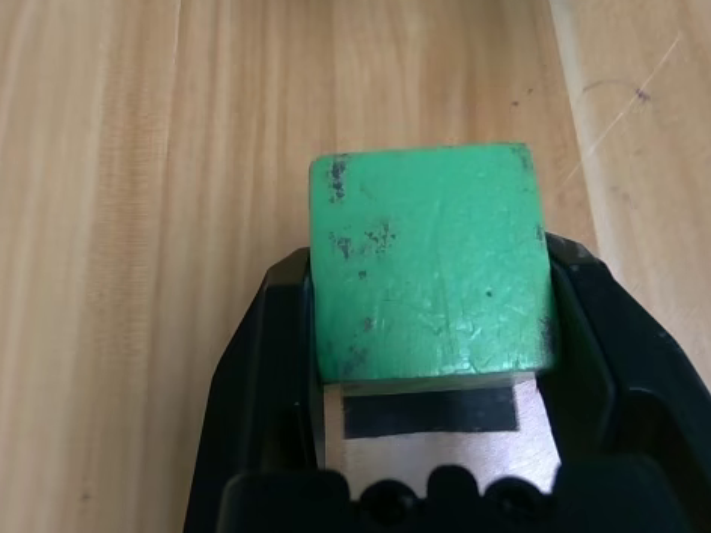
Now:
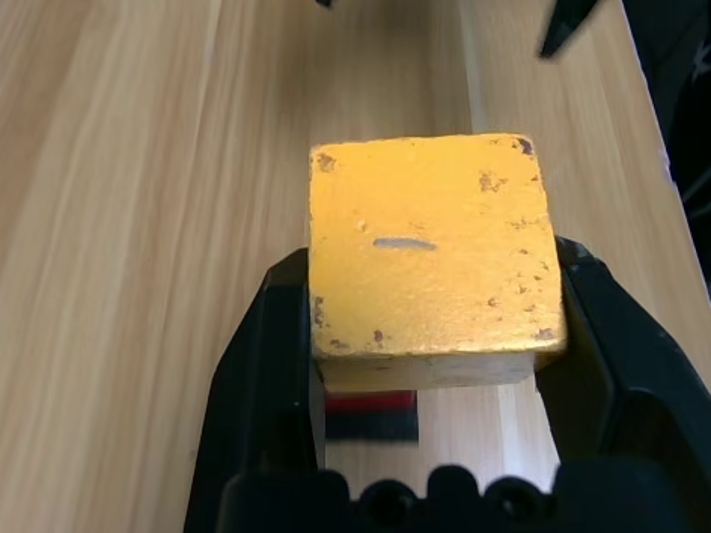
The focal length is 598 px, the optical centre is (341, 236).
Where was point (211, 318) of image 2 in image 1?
[220, 269]
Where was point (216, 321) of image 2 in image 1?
[227, 273]
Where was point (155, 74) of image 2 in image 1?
out of view
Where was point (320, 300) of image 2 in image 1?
moved
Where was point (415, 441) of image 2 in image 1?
[512, 423]
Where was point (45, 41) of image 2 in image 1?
out of view
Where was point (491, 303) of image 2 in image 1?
moved
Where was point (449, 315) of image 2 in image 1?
moved
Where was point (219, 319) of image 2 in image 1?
[231, 270]
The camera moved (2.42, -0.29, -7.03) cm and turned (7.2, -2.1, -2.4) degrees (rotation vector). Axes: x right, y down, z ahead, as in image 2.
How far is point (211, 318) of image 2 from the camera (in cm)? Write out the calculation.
Match in image 1: (220, 269)
Lens distortion: small
Without the rotation = (220, 269) rotated by (-7.2, 2.1, 2.4) degrees = (238, 340)
Shift in x = 238 − 211 = 27 px
Pixels from centre = 238 − 341 = -103 px
Depth = (focal length × move right − pixels from centre × move ahead) / shift = (598 × 2.42 − (-103) × (-7.03)) / 27 = (1447.16 − 724.09) / 27 = 723.07 / 27 = 26.8 cm
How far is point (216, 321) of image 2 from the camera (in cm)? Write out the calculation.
Match in image 1: (227, 273)
Lens distortion: small
Without the rotation = (227, 273) rotated by (-7.2, 2.1, 2.4) degrees = (245, 345)
Shift in x = 245 − 216 = 29 px
Pixels from centre = 245 − 341 = -96 px
Depth = (focal length × move right − pixels from centre × move ahead) / shift = (598 × 2.42 − (-96) × (-7.03)) / 29 = (1447.16 − 674.88) / 29 = 772.28 / 29 = 26.6 cm
